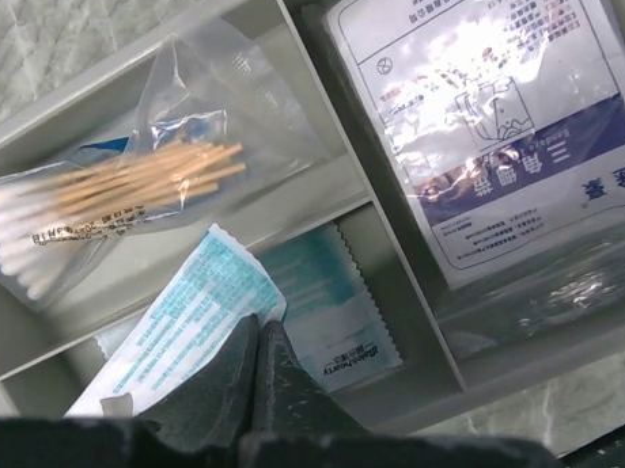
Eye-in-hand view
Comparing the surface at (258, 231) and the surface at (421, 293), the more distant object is the surface at (258, 231).
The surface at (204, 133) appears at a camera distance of 0.174 metres.
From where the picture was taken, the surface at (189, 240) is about 0.196 metres away.
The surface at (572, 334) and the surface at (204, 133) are 0.130 metres apart.
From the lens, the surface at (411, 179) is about 0.164 metres away.
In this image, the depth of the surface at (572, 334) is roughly 0.160 metres.
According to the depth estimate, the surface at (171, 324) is 0.152 metres from the camera.
